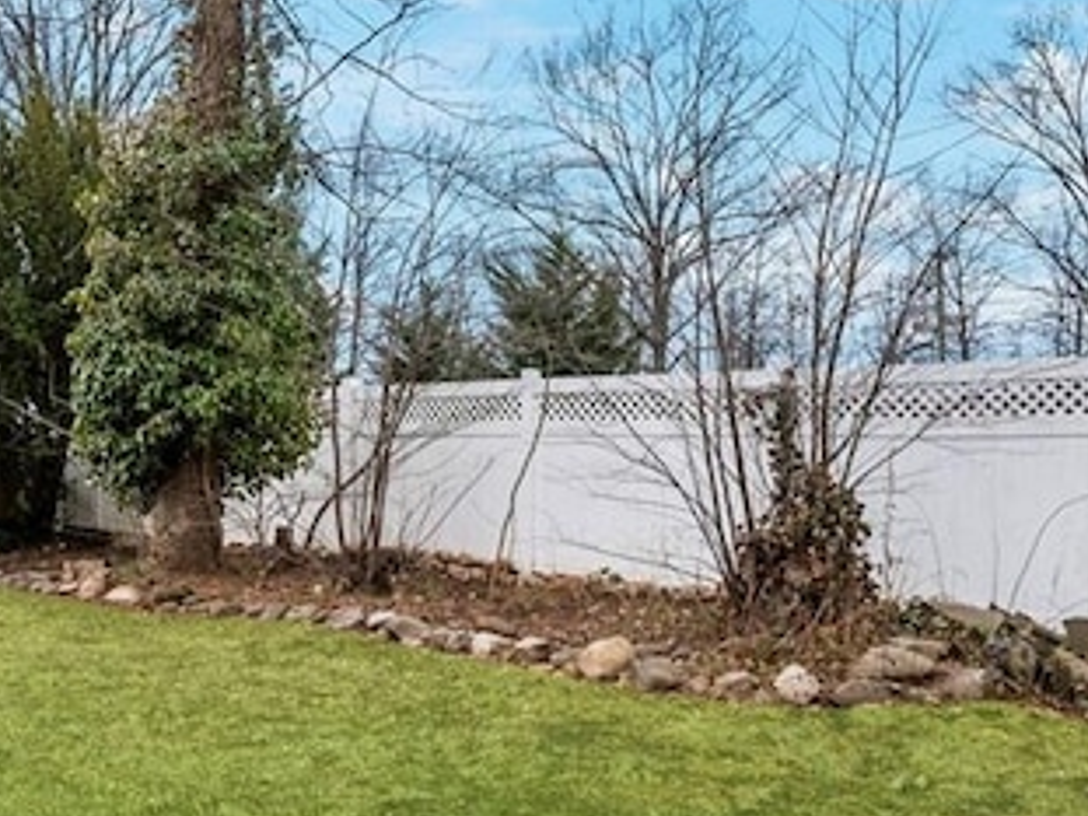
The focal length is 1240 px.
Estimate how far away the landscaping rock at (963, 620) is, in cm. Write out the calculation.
Edge pixels: (929, 603), (1004, 622)
True size ≈ 33.8 cm
Apparent size = sqrt((1004 - 929)^2 + (622 - 603)^2) = 77 px
Distance = focal length * true size / apparent size = 1240 * 33.8 / 77 = 544.3 cm
